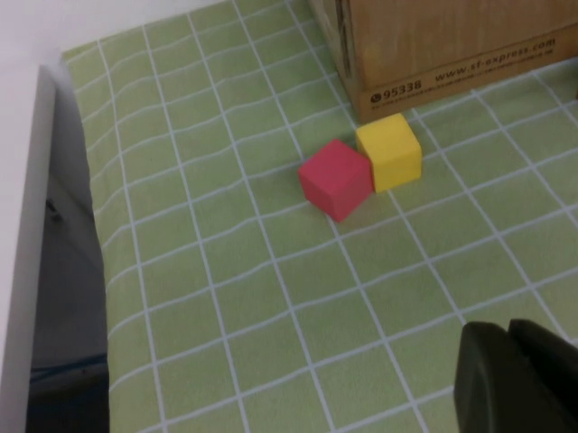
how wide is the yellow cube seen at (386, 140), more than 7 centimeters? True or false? false
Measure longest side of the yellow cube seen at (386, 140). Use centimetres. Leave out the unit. 5
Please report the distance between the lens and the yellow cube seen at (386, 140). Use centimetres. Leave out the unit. 40
